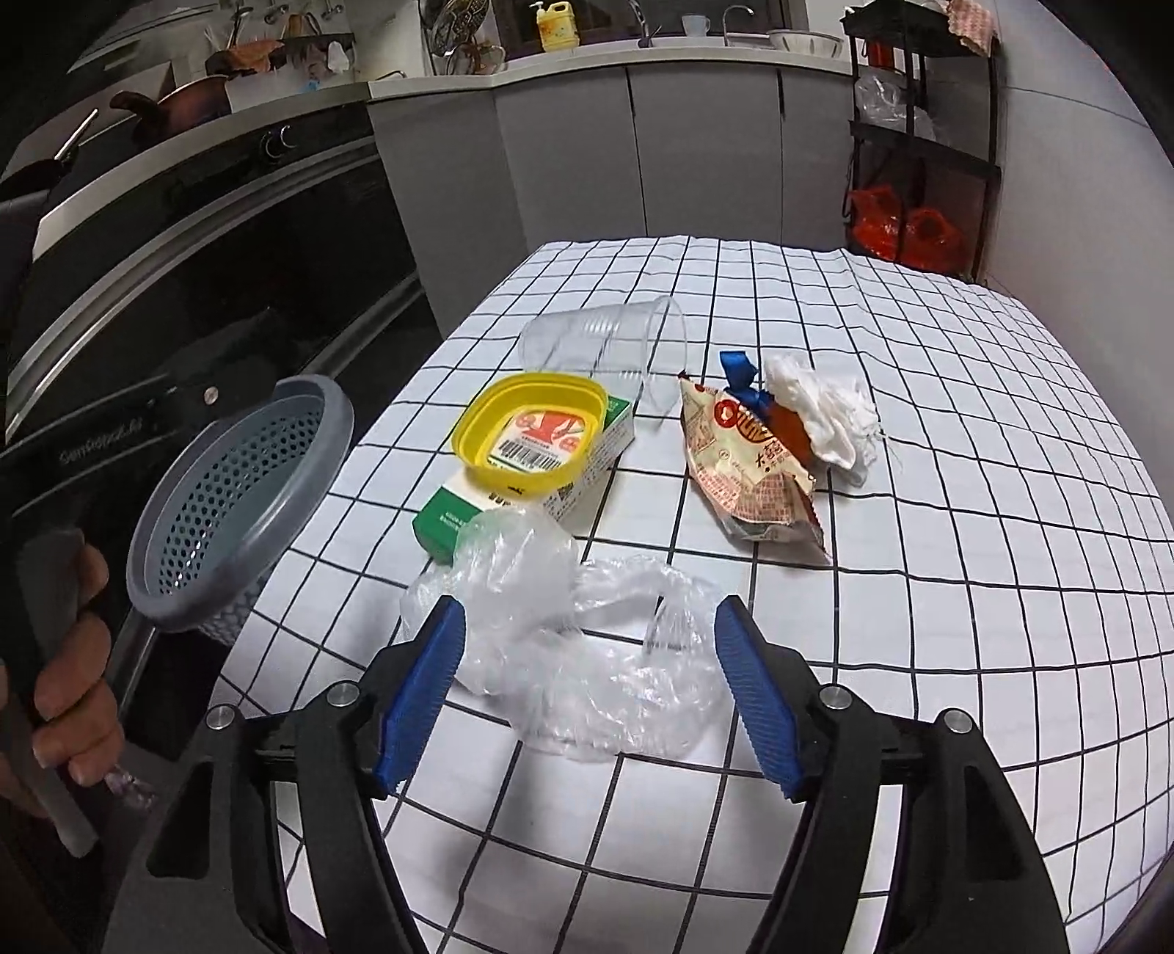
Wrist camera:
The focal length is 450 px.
Q: If a robot that mixes up left and right were told to grab the one on the left in this view, which of the white tissue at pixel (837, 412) or the yellow plastic lid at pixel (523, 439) would it grab?
A: The white tissue.
Q: If a tool sweeps the yellow plastic lid leftward in the camera image, does the yellow plastic lid get closer to the white tissue?
A: No.
